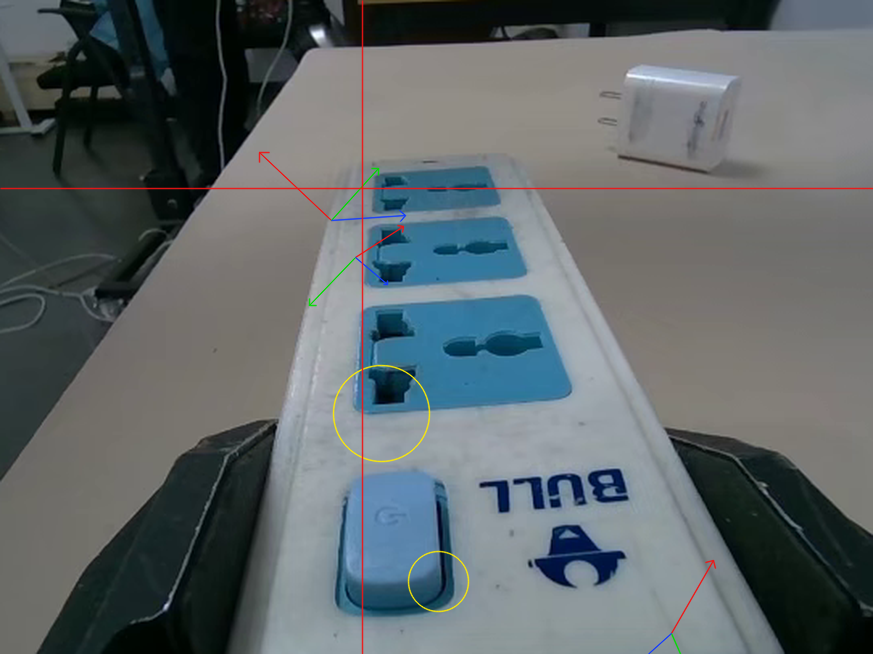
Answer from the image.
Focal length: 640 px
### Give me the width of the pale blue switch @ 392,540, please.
11 mm

